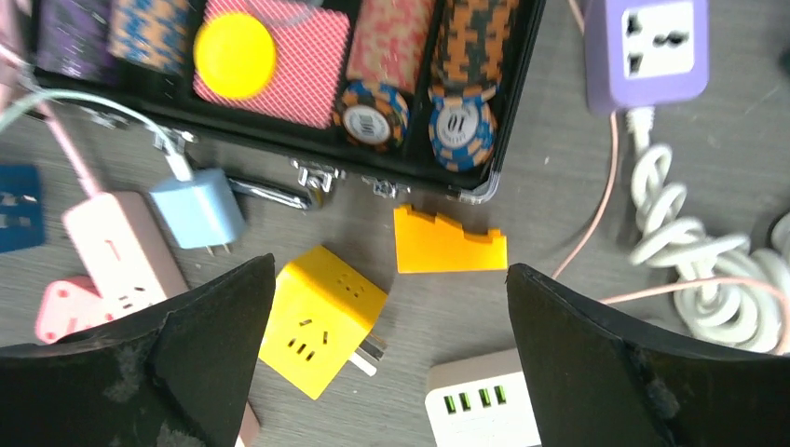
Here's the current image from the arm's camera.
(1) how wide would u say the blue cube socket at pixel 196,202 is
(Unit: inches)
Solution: approximately 1.7 inches
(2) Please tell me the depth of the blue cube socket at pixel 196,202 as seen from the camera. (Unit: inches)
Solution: approximately 9.6 inches
